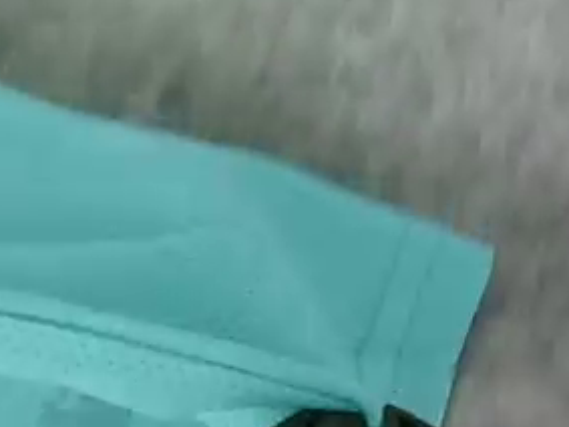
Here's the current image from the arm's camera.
The camera is separated from the point at <344, 43> by 19.2 cm.
The distance separating the point at <248, 79> and the point at <17, 401> is roughly 7.7 cm.
distance from the point at <344, 43> to the point at <284, 83> is roughly 1.5 cm
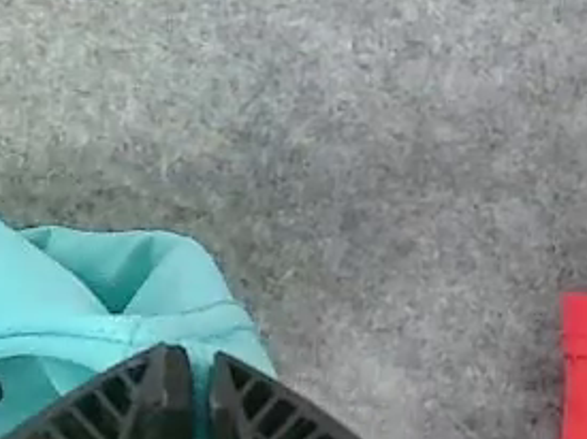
The camera is separated from the point at <468, 395> by 30.1 cm.
The distance separating the point at <385, 420> and the point at <340, 388> is roughly 1.7 cm.
distance from the point at <378, 79> to the point at <284, 246> is roughly 6.0 cm
